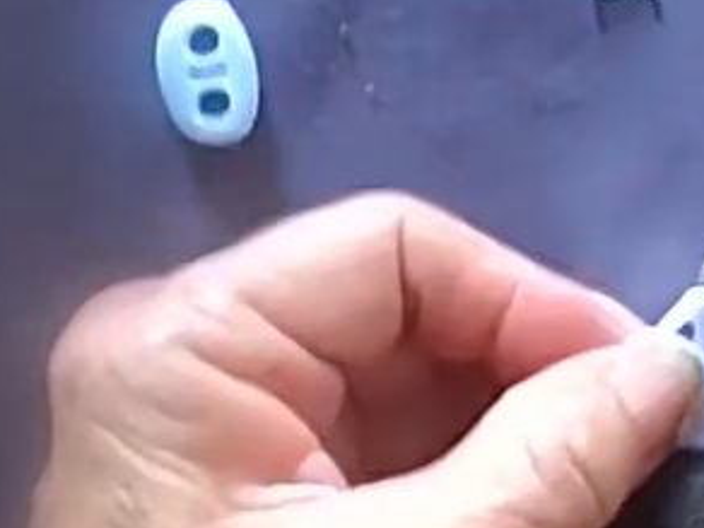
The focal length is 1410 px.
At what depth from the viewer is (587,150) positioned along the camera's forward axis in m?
0.237

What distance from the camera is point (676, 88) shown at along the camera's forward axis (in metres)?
0.234

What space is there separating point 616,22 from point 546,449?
3.48 inches

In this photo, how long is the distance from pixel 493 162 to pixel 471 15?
2.5cm

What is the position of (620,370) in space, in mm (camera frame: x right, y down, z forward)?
(37, 15, 192)

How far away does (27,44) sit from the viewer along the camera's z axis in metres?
0.243

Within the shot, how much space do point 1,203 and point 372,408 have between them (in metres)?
0.082

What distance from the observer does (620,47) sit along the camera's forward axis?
23.6cm

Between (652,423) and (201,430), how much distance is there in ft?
0.194

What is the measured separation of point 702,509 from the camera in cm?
19.3

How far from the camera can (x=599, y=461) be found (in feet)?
0.592

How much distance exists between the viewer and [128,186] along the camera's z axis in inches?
9.68

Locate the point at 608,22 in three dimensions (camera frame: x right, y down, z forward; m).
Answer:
(0.043, -0.041, 0.237)

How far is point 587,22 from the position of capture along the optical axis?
0.777ft

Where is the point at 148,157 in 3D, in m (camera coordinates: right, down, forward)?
(-0.033, -0.018, 0.245)

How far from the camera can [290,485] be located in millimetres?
190

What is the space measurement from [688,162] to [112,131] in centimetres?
9.6
